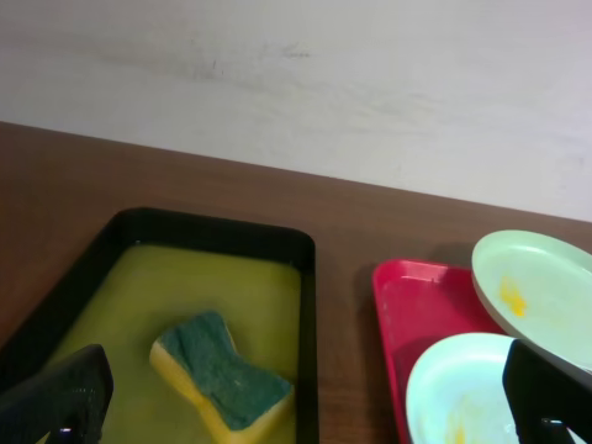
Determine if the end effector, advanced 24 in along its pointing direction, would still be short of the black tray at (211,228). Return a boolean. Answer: False
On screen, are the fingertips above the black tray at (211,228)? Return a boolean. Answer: False.
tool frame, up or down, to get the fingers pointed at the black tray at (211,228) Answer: Move down.
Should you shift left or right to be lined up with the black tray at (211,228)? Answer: Left, no doubt.
